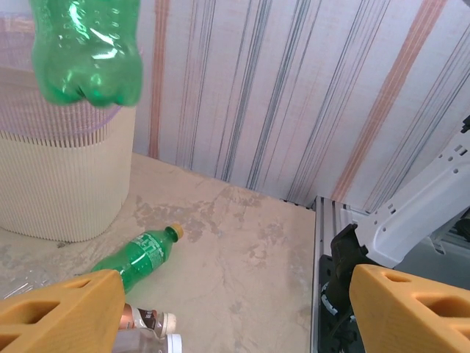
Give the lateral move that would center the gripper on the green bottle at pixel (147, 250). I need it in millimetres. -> left by 133
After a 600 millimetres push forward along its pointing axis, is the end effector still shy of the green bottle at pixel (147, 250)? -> nope
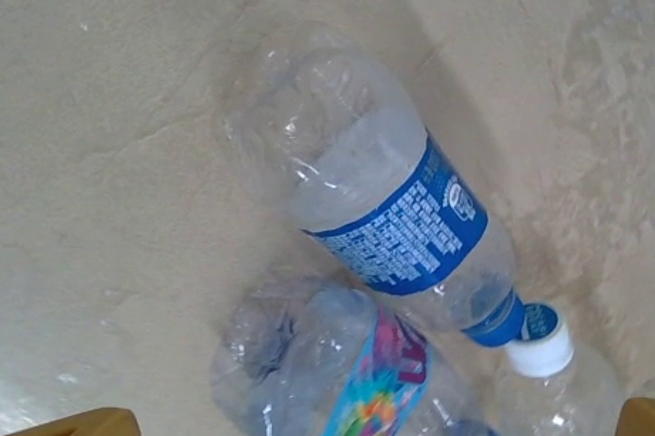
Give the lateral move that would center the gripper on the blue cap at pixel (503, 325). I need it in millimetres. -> right by 56
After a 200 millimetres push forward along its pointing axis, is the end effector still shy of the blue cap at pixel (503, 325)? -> nope
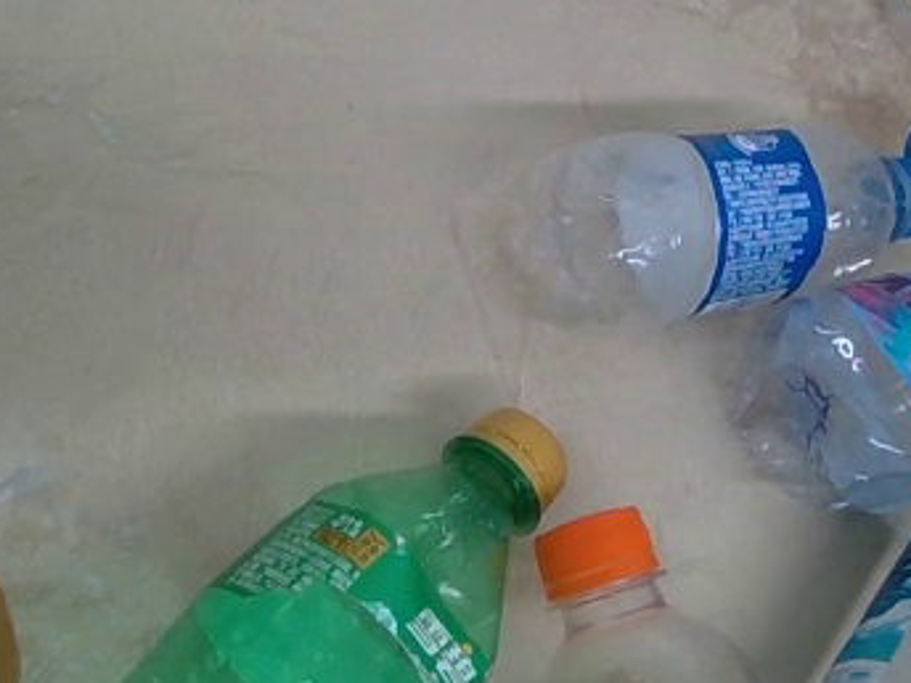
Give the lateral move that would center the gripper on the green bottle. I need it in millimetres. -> left by 39
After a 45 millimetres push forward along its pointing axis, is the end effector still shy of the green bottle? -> yep
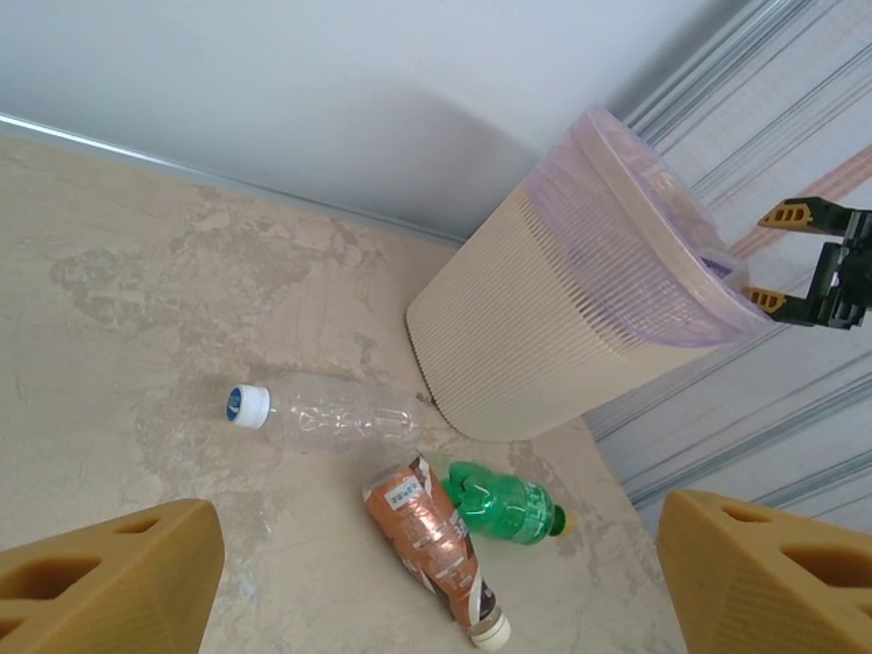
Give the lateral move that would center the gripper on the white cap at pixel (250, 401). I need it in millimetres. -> left by 132
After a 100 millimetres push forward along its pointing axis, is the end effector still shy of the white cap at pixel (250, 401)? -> yep
